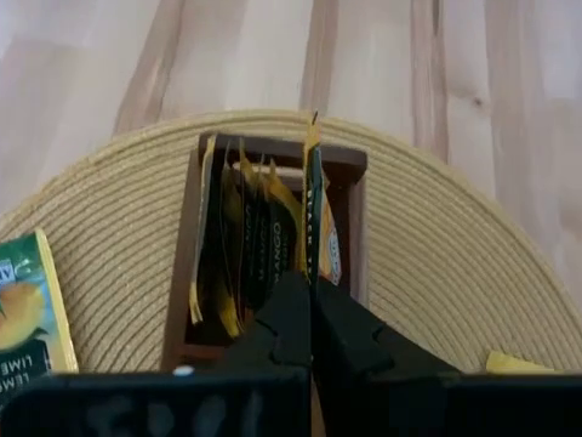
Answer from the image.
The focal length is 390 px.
Operator: From the camera, how far is pixel (450, 233) (centimetres)?
Robot: 23.2
Operator: Based on this photo, what's the distance between pixel (12, 136) and pixel (458, 135) (centimetres)?
Robot: 26.6
Operator: Which one is closer to the lens, pixel (531, 233) or pixel (283, 155), in this image?
Robot: pixel (283, 155)
Operator: Which is more close to camera, pixel (161, 276) or pixel (458, 135)?
Robot: pixel (161, 276)
Operator: Tell me how far into the scene pixel (0, 381) sits, measured from the camera. Answer in centimetres.
Robot: 16.3
Operator: How far are pixel (161, 276) and pixel (0, 381) from each other (centimetres)?
Robot: 8.0
Operator: Between pixel (450, 233) and pixel (531, 233), how far is it (centimetres)?
Robot: 5.6
